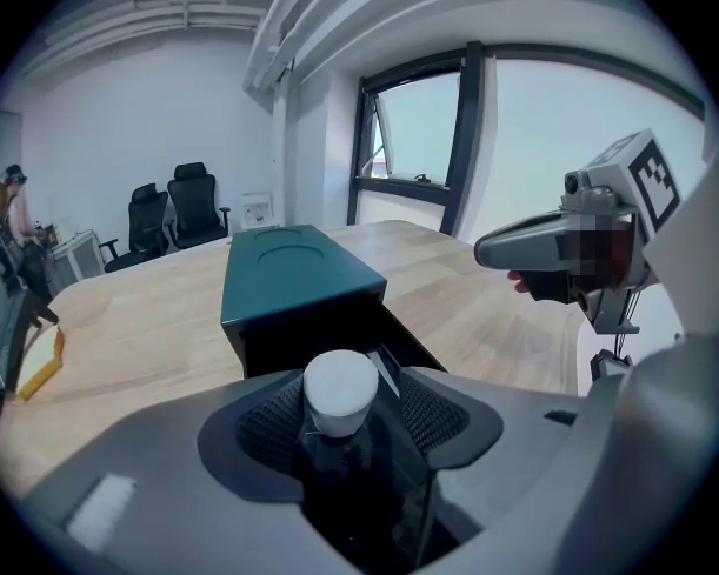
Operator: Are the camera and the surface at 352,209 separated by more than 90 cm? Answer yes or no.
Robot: yes
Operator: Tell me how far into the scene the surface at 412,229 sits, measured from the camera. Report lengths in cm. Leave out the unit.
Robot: 69.2
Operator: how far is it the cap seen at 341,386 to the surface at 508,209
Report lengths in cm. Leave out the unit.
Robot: 107.5
